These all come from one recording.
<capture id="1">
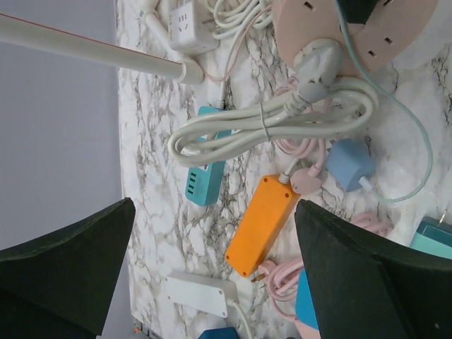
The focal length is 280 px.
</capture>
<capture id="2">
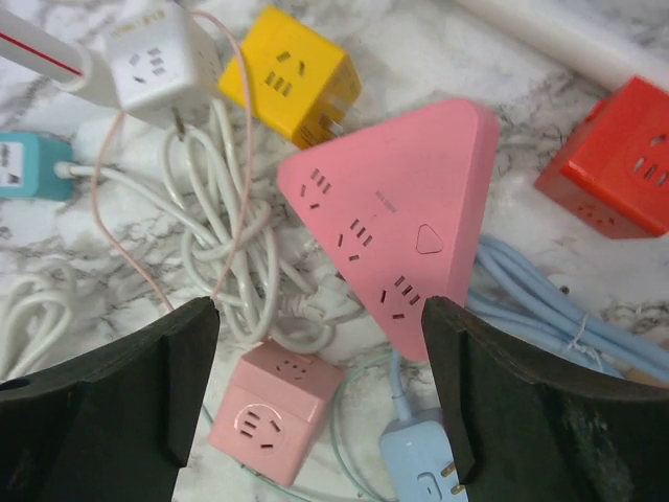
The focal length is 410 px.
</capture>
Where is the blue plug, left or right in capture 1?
right
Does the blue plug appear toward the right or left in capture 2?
left
